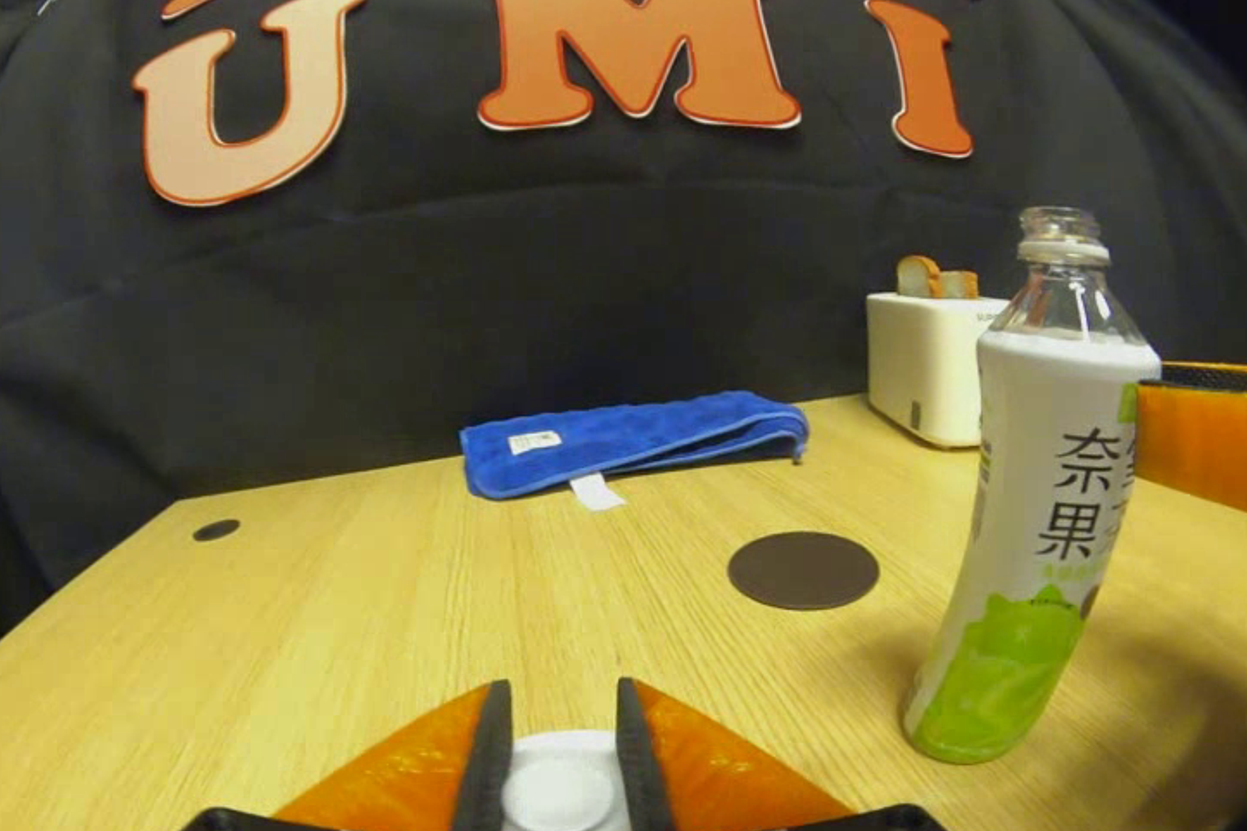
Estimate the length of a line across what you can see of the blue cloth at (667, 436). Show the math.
True size ≈ 36.2 cm
Edges: (465, 464), (804, 418)
Size in pixels = √((804 - 465)² + (464 - 418)²) = 342 px
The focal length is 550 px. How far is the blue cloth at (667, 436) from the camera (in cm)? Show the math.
Distance from the camera = focal length · true size / size in pixels = 550 · 36.2 / 342 = 58.2 cm
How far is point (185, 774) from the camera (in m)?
0.183
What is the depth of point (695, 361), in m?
0.638
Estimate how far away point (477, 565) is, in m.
0.404
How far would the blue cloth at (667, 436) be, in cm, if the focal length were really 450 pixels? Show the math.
Distance from the camera = focal length · true size / size in pixels = 450 · 36.2 / 342 = 47.6 cm
